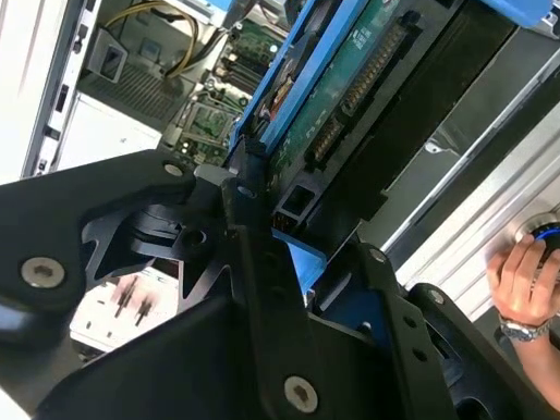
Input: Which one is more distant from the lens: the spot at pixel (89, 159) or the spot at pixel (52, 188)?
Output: the spot at pixel (89, 159)
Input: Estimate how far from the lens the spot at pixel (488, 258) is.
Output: 634 millimetres
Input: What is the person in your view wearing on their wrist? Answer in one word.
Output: Watch
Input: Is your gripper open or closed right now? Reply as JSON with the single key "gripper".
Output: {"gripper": "closed"}
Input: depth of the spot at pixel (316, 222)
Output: 127 millimetres
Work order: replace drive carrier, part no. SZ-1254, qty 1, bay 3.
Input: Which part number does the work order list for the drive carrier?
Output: Part no. SZ-1254
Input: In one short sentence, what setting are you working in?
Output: I'm working over the inside of an opened electronics chassis with exposed circuit boards.
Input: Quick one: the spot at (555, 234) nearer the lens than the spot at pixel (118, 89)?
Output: no
